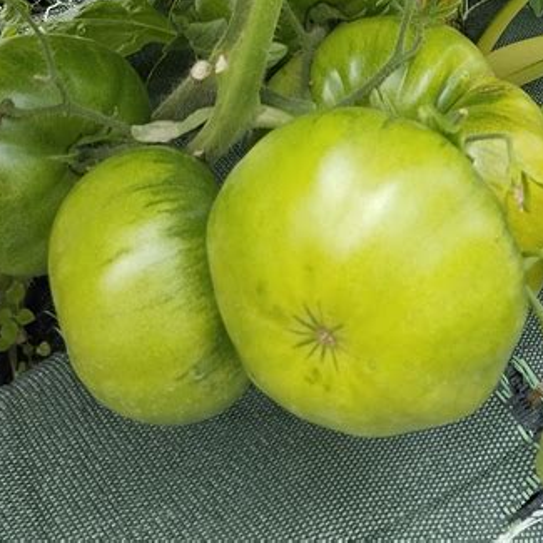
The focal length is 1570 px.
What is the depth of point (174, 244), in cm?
49.5
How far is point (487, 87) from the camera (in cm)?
56.5
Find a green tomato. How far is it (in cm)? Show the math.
Location: (365, 274)
Endpoints: (268, 134), (465, 415)
Size in pixels = √((465 - 268)² + (415 - 134)²) = 343 px
True size ≈ 10.0 cm
Depth = focal length × true size / size in pixels = 1570 × 10.0 / 343 = 45.8 cm
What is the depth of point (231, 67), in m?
0.50
